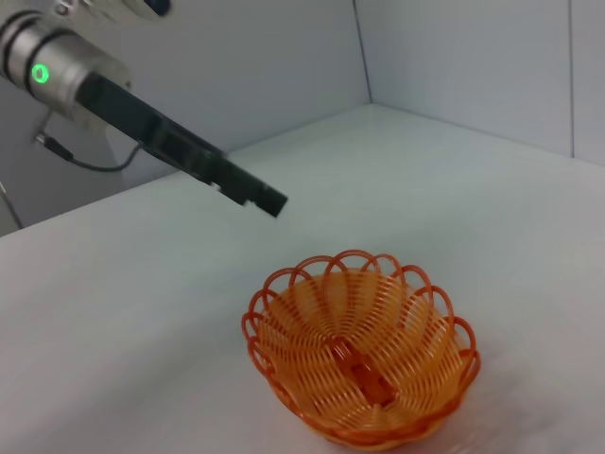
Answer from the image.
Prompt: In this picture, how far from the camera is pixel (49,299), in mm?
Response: 563 millimetres

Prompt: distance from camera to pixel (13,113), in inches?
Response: 39.4 inches

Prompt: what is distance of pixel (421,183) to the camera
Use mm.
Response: 598 millimetres

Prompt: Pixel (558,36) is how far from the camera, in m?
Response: 0.530 metres

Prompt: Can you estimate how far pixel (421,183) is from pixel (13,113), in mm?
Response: 762 millimetres

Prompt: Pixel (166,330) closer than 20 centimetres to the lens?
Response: no

